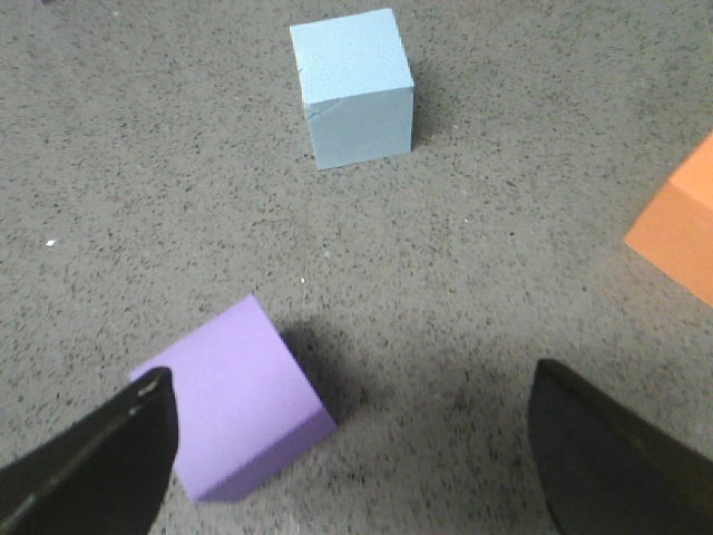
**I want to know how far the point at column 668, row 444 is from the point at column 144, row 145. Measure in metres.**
Best guess: 0.346 m.

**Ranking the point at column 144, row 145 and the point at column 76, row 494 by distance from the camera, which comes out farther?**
The point at column 144, row 145 is the more distant one.

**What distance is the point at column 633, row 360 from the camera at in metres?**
It's roughly 0.280 m from the lens.

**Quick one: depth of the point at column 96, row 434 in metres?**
The point at column 96, row 434 sits about 0.086 m away.

